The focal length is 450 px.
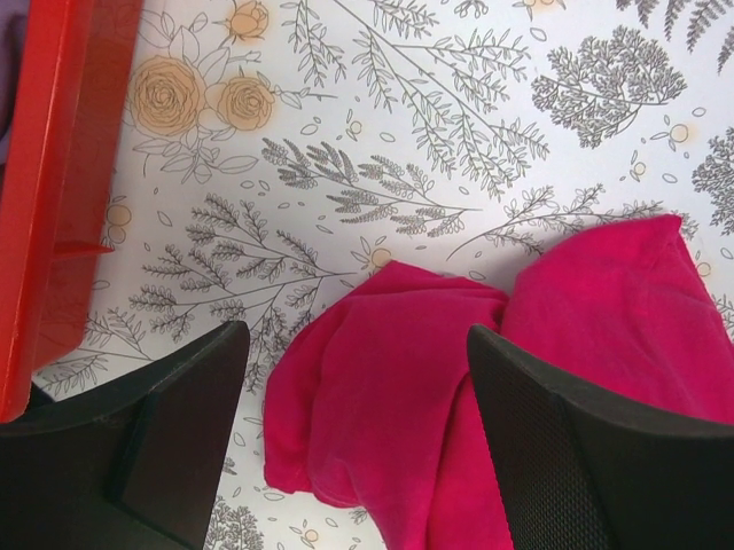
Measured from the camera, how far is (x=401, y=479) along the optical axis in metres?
0.176

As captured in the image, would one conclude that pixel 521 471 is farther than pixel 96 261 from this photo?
No

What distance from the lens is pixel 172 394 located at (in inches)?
3.64

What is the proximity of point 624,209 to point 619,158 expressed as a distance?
0.026 metres

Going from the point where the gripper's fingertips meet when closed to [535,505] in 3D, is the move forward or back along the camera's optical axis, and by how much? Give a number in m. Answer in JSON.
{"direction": "back", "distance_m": 0.057}

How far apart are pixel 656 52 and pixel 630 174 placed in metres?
0.060

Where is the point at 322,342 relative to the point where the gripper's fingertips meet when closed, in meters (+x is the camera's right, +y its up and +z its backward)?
(-0.016, -0.014, -0.078)

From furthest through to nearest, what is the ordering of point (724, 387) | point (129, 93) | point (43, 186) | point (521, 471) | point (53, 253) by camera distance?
1. point (129, 93)
2. point (724, 387)
3. point (53, 253)
4. point (43, 186)
5. point (521, 471)

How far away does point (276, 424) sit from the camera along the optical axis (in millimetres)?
230

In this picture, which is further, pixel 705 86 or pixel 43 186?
pixel 705 86

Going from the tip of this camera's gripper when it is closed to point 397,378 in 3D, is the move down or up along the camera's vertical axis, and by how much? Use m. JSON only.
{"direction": "down", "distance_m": 0.024}

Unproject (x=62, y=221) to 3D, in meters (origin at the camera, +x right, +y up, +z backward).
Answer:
(-0.124, 0.024, -0.187)

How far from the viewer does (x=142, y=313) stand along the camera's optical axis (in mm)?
240

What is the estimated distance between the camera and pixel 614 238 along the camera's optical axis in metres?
0.222

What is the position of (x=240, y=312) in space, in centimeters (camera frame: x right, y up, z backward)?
(-6.3, -1.8, -23.9)

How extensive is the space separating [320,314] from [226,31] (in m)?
0.150

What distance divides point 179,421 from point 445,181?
17.7 centimetres

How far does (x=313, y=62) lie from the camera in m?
0.223

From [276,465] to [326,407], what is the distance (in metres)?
0.051

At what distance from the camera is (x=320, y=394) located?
0.214 metres

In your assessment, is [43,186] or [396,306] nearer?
[43,186]

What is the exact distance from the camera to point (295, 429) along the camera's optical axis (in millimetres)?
227

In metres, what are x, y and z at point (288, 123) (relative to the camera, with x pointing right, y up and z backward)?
(-0.035, 0.079, -0.227)

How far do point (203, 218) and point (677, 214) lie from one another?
24.6 cm

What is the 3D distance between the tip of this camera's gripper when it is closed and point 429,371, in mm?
51

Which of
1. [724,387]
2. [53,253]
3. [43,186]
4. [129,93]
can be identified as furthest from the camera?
[129,93]

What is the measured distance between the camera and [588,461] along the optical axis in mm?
71
